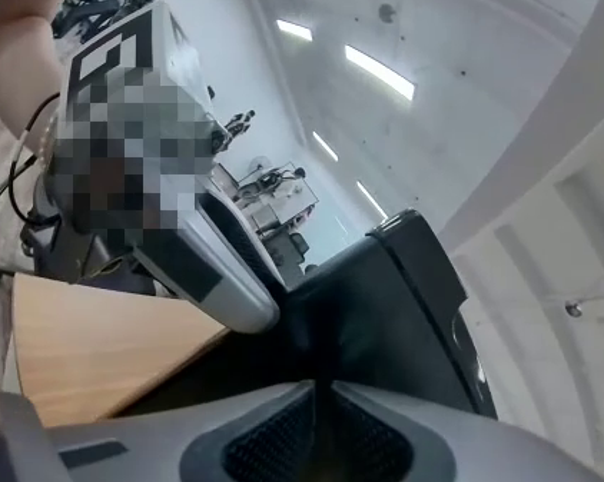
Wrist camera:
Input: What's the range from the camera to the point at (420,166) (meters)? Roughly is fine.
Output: approximately 4.0 m
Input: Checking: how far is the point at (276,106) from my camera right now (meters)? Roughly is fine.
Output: approximately 6.6 m
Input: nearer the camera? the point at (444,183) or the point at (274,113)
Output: the point at (444,183)
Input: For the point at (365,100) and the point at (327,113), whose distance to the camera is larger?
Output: the point at (327,113)
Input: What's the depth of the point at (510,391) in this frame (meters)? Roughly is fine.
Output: approximately 3.2 m
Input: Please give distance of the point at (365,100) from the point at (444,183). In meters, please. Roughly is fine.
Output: approximately 2.4 m
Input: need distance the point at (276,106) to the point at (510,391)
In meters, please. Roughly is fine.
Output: approximately 10.6 m
